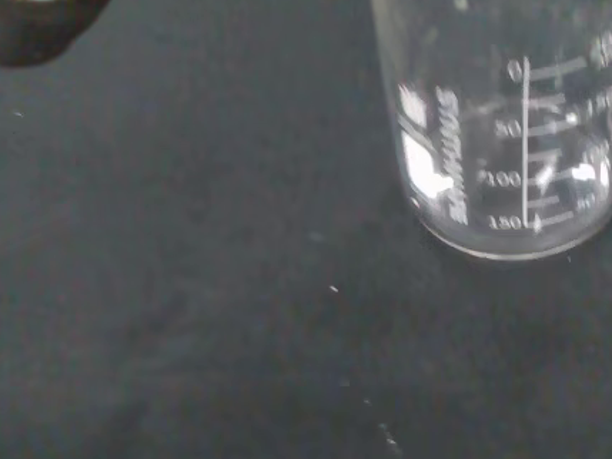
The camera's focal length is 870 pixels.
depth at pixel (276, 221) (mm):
254
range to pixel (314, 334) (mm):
229
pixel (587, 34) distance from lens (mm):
177
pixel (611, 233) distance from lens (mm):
230
